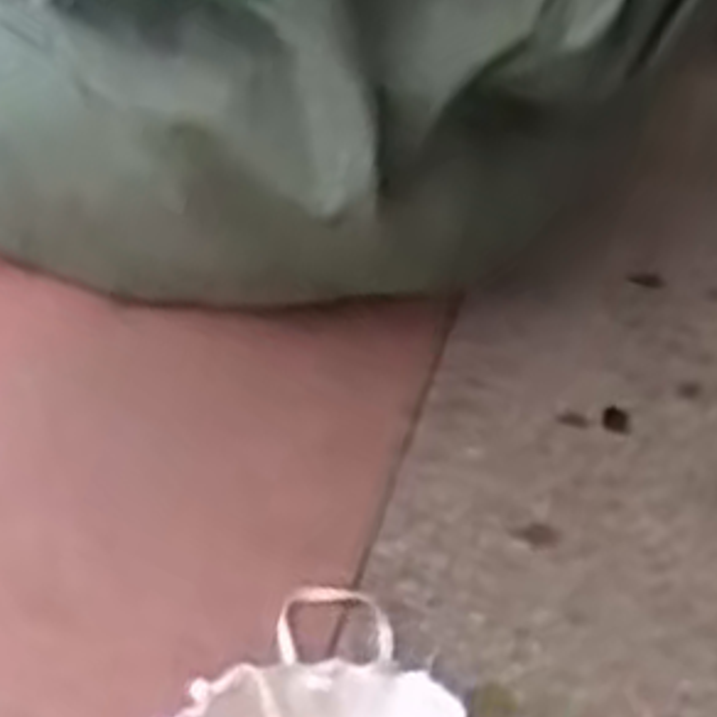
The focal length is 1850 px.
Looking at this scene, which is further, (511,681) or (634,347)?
(634,347)

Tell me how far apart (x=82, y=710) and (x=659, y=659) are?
0.39 m

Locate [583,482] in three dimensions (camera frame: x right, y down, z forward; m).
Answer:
(0.162, 0.089, 1.363)

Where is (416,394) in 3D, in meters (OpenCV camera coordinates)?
(0.043, 0.026, 1.386)

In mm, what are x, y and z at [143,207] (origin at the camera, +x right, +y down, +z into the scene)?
(-152, -107, 1307)

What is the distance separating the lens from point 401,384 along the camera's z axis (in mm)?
1381

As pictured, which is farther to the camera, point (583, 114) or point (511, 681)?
point (583, 114)

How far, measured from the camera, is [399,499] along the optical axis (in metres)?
1.30

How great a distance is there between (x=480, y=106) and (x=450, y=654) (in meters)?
0.36

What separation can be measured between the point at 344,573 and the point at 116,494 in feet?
0.53

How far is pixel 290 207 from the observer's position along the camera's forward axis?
1235 millimetres

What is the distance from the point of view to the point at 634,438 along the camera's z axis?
1.41m

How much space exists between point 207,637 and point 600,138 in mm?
485

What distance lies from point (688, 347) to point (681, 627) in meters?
0.31

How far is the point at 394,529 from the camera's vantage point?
50.53 inches

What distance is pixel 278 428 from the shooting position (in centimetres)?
130.0

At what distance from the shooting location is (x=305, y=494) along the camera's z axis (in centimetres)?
127.3

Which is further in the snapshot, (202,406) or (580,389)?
(580,389)

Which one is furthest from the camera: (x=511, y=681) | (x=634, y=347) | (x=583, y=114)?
(x=634, y=347)

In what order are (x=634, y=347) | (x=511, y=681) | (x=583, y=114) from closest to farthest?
(x=511, y=681)
(x=583, y=114)
(x=634, y=347)

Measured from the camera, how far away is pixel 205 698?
1027 millimetres

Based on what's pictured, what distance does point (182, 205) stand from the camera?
50.57 inches

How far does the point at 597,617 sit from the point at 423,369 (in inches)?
9.35
